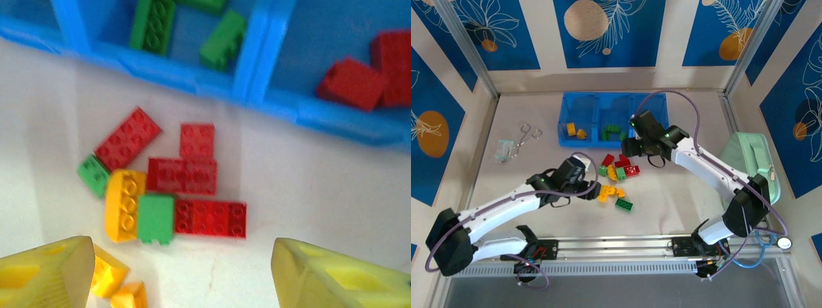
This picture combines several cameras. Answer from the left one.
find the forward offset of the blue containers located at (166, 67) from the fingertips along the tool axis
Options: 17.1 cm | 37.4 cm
17.1 cm
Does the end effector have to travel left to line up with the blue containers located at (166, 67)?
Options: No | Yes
Yes
